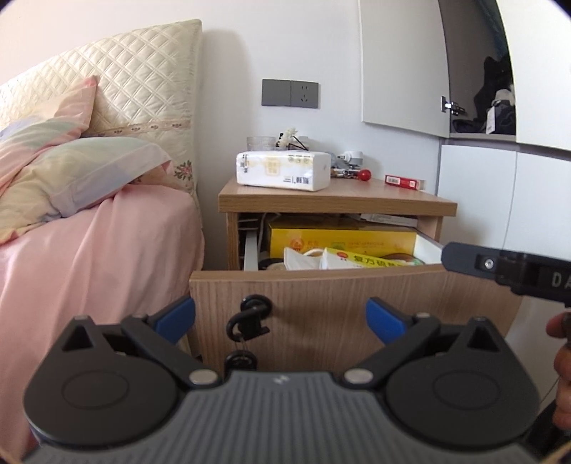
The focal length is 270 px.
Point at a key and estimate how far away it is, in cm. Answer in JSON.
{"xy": [249, 317], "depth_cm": 16.6}
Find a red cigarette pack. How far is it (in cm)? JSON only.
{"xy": [404, 182], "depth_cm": 52.8}
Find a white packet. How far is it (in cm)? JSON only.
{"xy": [299, 261], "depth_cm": 35.1}
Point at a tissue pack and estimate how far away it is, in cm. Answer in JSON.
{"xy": [284, 171], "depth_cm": 38.6}
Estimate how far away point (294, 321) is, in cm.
19.9
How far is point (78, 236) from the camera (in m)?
0.23
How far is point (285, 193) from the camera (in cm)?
37.0
